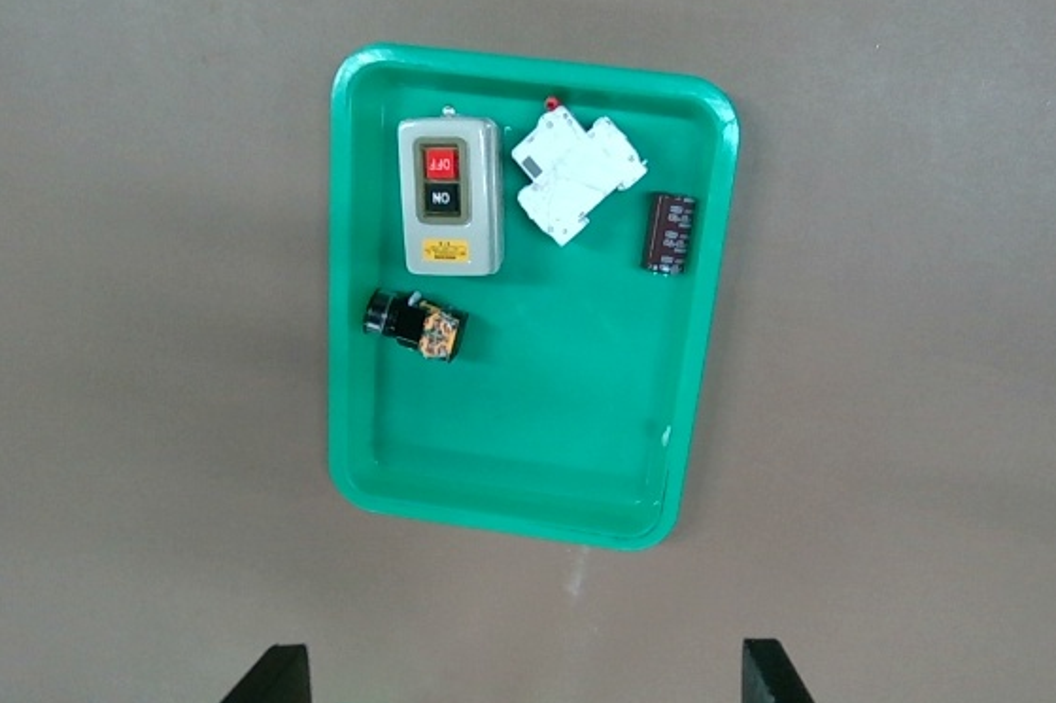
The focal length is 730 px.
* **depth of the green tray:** 0.556 m
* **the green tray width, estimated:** 0.266 m
